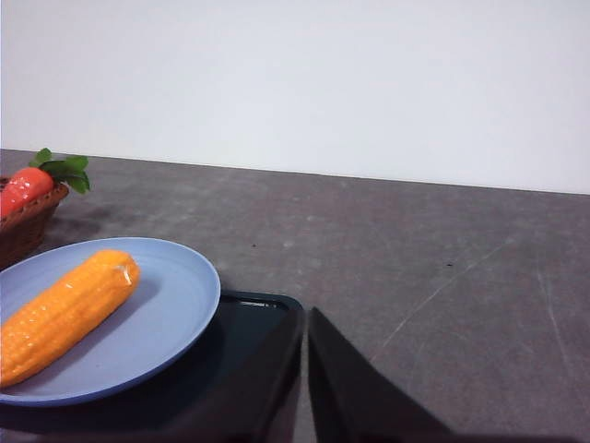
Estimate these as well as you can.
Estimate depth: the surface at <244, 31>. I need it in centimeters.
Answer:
Its depth is about 67.2 cm.
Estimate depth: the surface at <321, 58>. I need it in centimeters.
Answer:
Its depth is about 67.2 cm.
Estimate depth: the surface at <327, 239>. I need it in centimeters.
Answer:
Its depth is about 52.2 cm.
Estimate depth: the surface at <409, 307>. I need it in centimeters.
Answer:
Its depth is about 39.5 cm.
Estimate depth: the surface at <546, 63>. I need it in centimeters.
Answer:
Its depth is about 62.8 cm.
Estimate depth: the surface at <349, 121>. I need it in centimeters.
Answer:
Its depth is about 70.7 cm.
